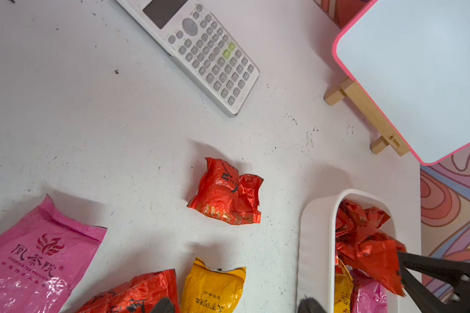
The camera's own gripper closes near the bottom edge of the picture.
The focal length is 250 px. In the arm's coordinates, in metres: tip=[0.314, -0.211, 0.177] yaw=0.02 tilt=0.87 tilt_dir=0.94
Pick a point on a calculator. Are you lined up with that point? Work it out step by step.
Calculator: pixel (187, 29)
Spot straight below the gripper: (132, 260)
Error right in the picture: about 0.037 m
Error up in the picture: about 0.227 m
Picture right, in the arm's axes = (cos(yaw), sin(yaw)) = (cos(0.02), sin(0.02)) = (1.000, 0.020)
Picture up, in the arm's axes = (-sin(yaw), cos(yaw)) = (-0.020, 1.000)
Move = error right * picture right + error up * picture up = 0.037 * (1.000, 0.020) + 0.227 * (-0.020, 1.000) = (0.032, 0.228) m
New position = tip + move = (0.314, -0.211) + (0.032, 0.228) = (0.346, 0.017) m
Length of the move = sqrt(0.032^2 + 0.228^2) = 0.230 m
Lined up (within 0.02 m)? 0.230 >= 0.02, so no
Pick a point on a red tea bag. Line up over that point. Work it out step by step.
Red tea bag: pixel (225, 200)
Spot straight below the gripper: (132, 260)
Error right in the picture: about 0.080 m
Error up in the picture: about 0.052 m
Picture right, in the arm's axes = (cos(yaw), sin(yaw)) = (cos(0.02), sin(0.02)) = (1.000, 0.020)
Picture up, in the arm's axes = (-sin(yaw), cos(yaw)) = (-0.020, 1.000)
Move = error right * picture right + error up * picture up = 0.080 * (1.000, 0.020) + 0.052 * (-0.020, 1.000) = (0.079, 0.054) m
New position = tip + move = (0.314, -0.211) + (0.079, 0.054) = (0.393, -0.157) m
Length of the move = sqrt(0.079^2 + 0.054^2) = 0.096 m
Lined up before the move (within 0.02 m)? 0.096 >= 0.02, so no
